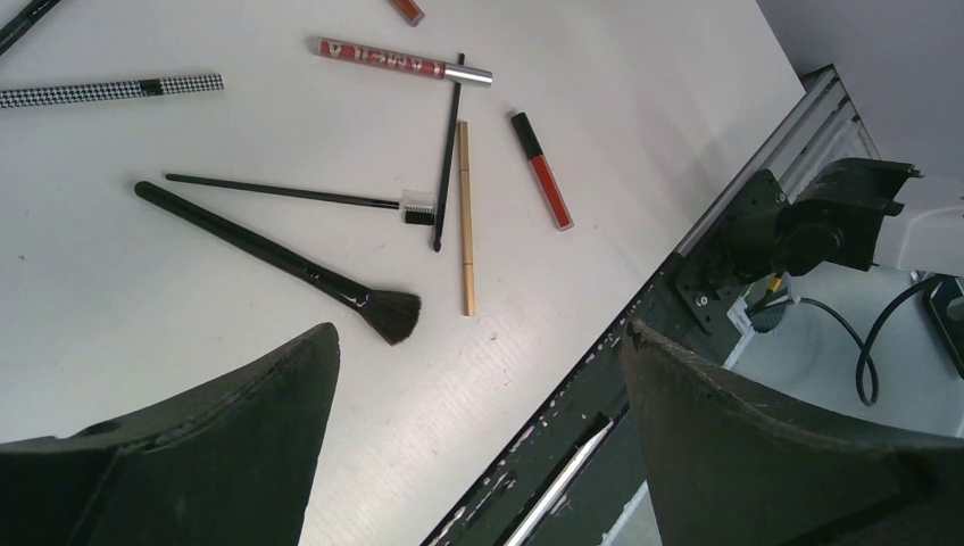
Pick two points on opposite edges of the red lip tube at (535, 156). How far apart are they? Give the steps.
Real span ≈ 10.3 cm
Opposite edges: (517, 115), (568, 228)
Apparent span = √((568 − 517)² + (228 − 115)²) = 124 px
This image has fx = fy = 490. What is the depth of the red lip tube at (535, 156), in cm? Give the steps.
Depth = focal length × real span / apparent span = 490 × 10.3 / 124 = 40.7 cm
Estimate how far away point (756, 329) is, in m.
0.51
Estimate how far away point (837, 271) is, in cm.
58.6
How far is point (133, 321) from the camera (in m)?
0.29
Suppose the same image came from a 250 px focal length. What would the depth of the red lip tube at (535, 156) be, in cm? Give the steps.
Depth = focal length × real span / apparent span = 250 × 10.3 / 124 = 20.8 cm
